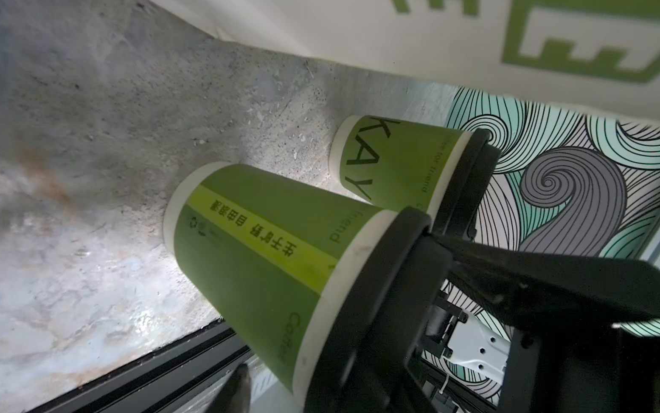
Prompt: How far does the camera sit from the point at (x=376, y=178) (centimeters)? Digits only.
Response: 23.6

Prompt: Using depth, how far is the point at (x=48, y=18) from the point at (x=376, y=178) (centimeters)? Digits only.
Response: 19.9

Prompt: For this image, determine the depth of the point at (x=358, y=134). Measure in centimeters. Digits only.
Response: 24.4

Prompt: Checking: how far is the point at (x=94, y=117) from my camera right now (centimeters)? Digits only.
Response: 9.8

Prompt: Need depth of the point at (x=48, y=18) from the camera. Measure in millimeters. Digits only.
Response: 80

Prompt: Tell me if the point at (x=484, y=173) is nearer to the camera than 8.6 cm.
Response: No

